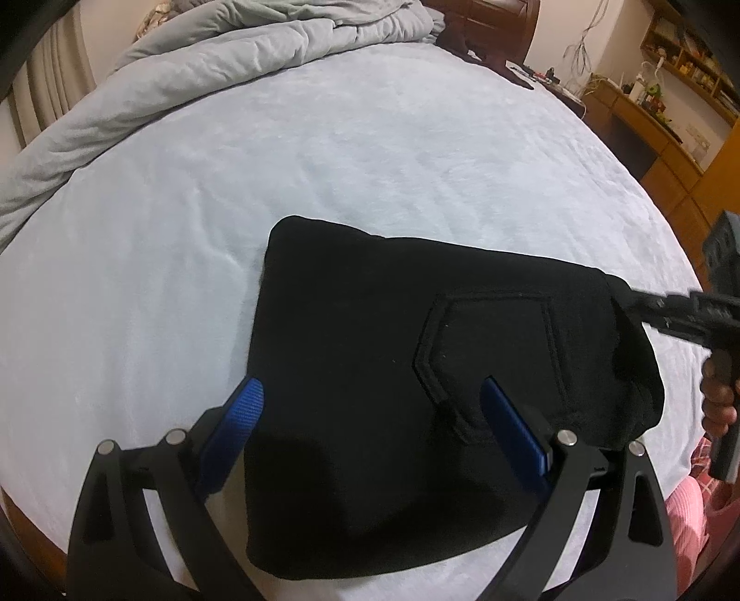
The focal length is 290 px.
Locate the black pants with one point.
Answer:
(416,370)

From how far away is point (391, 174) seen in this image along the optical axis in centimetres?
32.8

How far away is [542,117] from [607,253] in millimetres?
529

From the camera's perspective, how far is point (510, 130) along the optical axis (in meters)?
0.475

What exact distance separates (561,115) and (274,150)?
3.029 ft

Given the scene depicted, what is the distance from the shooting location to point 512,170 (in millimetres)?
390

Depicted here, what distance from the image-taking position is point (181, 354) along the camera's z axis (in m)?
0.173

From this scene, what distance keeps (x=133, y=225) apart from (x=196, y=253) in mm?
106

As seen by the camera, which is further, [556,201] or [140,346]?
[556,201]

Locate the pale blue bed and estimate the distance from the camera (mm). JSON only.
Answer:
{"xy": [323, 162], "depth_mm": 320}

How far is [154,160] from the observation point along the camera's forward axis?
272 mm

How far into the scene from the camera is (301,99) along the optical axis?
413mm

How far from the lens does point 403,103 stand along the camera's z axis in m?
0.455

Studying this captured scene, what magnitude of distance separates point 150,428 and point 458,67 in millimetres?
1117

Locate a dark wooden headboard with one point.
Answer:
(490, 23)

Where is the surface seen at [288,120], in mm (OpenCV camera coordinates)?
(-130, -289, 365)

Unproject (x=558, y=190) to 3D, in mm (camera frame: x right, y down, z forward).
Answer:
(323, -199, 385)

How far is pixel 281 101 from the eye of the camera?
401mm

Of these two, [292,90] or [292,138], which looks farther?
[292,90]

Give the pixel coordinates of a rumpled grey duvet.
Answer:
(208, 60)
